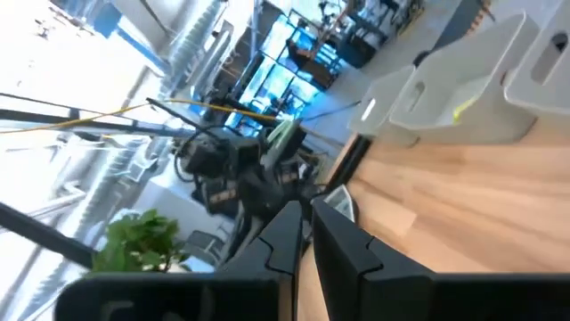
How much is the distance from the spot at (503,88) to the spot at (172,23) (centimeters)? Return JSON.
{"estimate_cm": 449.2}
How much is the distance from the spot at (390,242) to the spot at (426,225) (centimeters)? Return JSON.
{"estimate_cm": 6.9}
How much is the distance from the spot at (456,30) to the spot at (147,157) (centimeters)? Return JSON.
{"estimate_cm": 454.6}
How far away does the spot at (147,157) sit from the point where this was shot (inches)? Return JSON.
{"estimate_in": 187.9}
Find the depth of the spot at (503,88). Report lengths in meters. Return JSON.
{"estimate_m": 0.310}
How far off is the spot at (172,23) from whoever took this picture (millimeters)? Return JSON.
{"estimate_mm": 3995}
